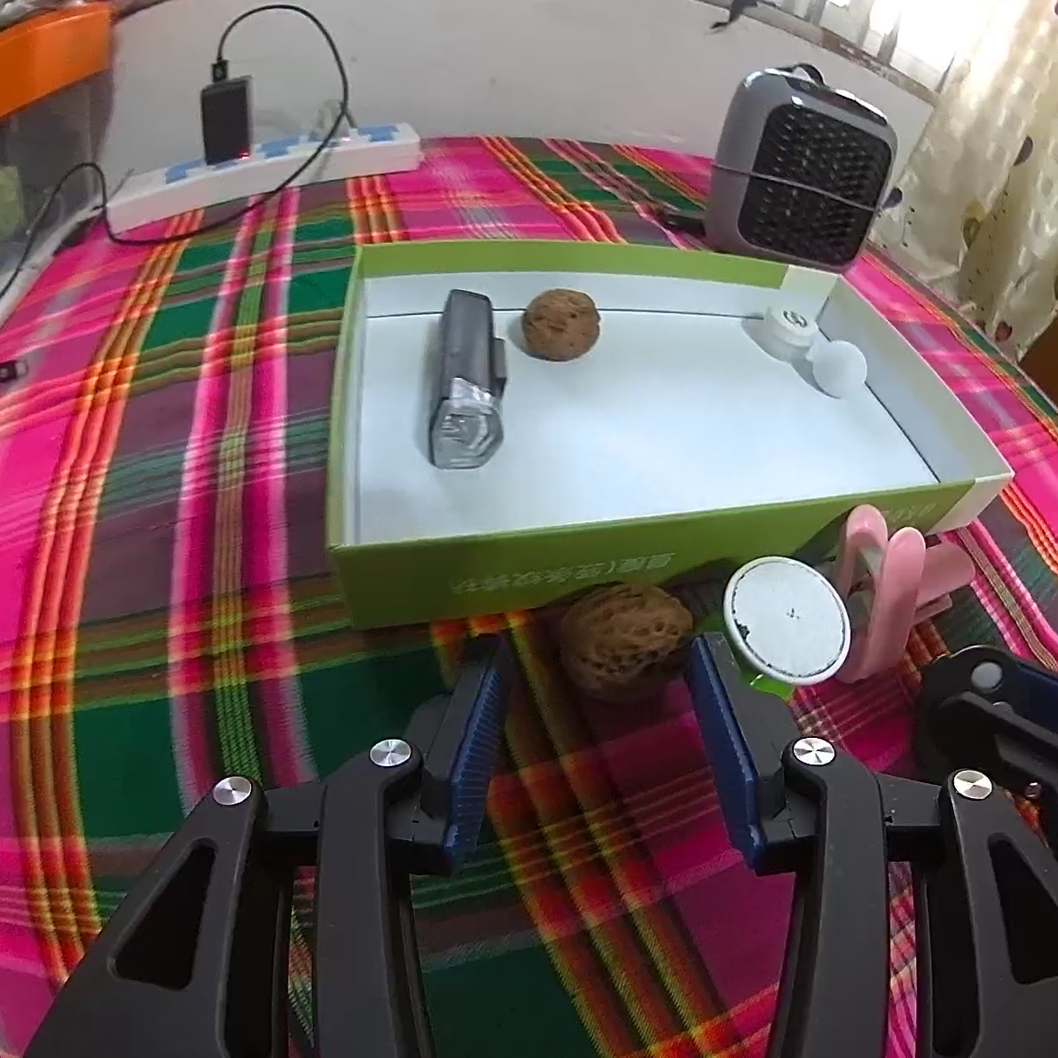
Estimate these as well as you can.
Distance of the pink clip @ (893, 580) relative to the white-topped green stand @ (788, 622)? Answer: 3.6 centimeters
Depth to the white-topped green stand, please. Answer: It's about 11.9 centimeters away.
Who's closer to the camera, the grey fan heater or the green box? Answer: The green box is nearer.
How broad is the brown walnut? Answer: Something like 3.0 centimeters.
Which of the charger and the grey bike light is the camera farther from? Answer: The farther one is the charger.
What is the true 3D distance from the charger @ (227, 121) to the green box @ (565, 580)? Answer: About 41.1 centimeters apart.
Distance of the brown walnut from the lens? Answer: Around 11.5 centimeters.
